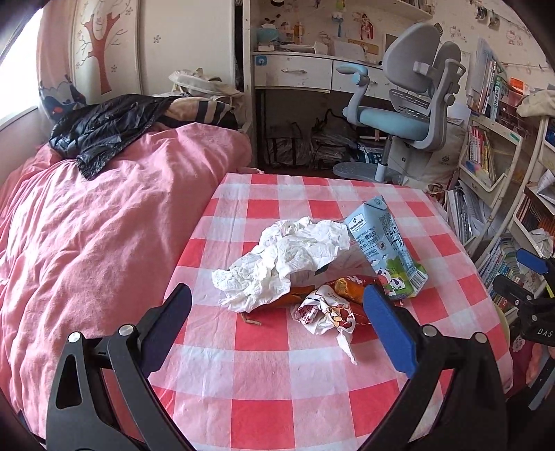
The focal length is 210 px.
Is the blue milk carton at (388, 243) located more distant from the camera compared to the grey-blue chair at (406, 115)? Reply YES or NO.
NO
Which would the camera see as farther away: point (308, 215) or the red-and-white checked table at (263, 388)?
Point (308, 215) is farther.
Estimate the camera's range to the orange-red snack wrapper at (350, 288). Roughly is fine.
Roughly 215 millimetres.
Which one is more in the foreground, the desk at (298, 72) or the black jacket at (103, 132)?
The black jacket, by the look of it.
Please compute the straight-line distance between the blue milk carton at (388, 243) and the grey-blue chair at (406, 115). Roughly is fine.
Straight line: 682 millimetres.
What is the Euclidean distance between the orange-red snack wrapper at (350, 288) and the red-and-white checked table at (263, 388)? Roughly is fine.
It's about 139 millimetres.
